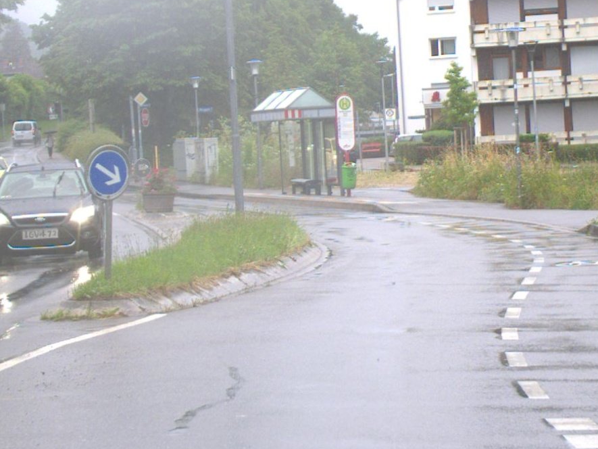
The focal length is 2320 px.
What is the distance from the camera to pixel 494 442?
12177mm

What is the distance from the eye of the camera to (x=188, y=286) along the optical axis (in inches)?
868

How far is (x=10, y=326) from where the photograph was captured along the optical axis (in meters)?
21.4

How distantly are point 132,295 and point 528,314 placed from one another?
3590 mm

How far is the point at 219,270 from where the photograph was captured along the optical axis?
933 inches

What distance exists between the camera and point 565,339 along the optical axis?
719 inches

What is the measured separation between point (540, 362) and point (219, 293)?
6.82 meters

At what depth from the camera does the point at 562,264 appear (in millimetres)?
28088

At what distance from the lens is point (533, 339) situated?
1846 centimetres

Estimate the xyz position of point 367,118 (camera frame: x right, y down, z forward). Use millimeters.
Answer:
(1928, -2969, 65343)

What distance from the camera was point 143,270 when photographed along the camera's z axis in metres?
22.3

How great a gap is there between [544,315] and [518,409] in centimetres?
674

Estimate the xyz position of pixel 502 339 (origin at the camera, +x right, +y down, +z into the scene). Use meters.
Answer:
(1.60, 0.89, 18.23)

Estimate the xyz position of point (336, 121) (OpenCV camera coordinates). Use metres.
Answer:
(1.13, -3.12, 70.26)

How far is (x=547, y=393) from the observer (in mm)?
14819

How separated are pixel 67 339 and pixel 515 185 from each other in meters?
38.9
